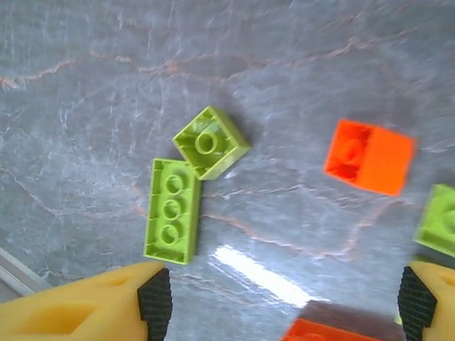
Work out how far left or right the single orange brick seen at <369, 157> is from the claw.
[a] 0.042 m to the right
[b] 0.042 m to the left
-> [a]
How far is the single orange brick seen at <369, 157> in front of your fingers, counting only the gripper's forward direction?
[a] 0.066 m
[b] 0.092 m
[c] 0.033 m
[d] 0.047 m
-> [b]
